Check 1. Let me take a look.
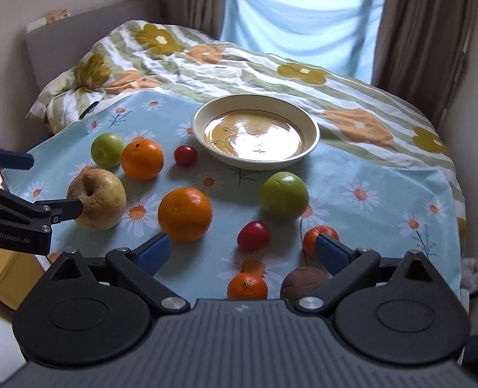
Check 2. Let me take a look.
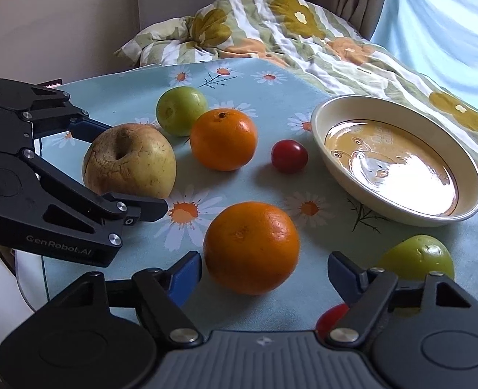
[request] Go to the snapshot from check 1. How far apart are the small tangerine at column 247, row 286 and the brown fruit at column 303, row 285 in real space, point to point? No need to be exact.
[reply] 2 in
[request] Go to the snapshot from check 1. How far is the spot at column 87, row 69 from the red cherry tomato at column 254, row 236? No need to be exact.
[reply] 50 in
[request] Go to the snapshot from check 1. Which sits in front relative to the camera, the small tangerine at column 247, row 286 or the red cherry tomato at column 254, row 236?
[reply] the small tangerine
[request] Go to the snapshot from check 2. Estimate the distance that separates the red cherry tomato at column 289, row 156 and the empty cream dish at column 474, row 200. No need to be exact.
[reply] 7 in
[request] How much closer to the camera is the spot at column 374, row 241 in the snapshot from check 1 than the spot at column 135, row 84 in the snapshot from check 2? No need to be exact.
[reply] 3 in
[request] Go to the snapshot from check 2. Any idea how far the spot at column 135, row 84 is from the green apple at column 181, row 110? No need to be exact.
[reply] 5 in
